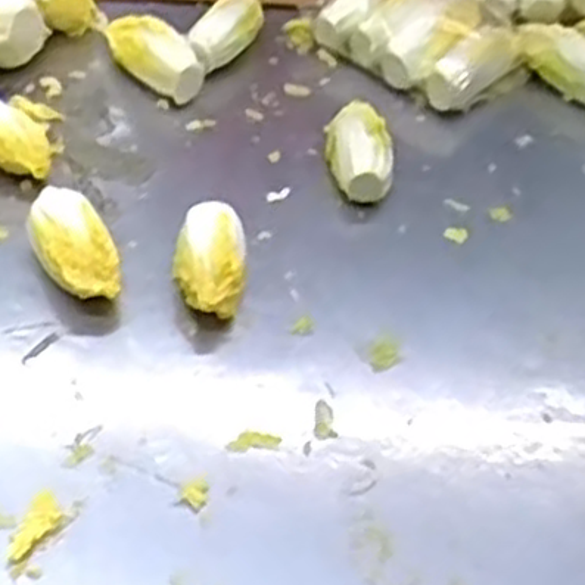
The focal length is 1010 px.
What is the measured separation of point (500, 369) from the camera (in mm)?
791

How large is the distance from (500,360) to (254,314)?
7.52 inches

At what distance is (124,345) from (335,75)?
409 millimetres

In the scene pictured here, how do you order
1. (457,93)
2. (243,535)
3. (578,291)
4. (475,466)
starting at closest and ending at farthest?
(243,535)
(475,466)
(578,291)
(457,93)

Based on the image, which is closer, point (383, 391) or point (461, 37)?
point (383, 391)

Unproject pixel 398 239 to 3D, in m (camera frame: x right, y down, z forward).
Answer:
(0.089, -0.044, 0.889)

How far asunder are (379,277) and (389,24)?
0.934 feet

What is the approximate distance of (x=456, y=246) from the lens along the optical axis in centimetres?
88.6

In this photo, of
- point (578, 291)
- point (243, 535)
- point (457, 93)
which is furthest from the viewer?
point (457, 93)

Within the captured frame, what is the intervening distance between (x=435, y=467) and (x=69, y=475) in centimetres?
25.2

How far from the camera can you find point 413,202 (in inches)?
36.04

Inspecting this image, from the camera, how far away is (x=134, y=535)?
63.1 cm

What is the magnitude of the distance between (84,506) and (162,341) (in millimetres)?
165

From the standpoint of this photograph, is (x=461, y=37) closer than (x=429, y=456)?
No

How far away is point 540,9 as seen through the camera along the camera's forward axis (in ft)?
3.579

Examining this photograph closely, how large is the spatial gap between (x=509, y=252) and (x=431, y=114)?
17.8cm

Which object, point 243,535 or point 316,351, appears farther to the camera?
point 316,351

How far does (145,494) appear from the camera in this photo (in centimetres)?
65.9

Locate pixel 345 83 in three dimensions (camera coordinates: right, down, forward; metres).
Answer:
(0.049, -0.200, 1.017)

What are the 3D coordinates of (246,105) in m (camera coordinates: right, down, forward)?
(-0.045, -0.176, 0.986)

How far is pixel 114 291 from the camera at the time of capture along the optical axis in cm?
75.2

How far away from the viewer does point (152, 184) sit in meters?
0.886

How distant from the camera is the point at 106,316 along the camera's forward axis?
2.508 feet
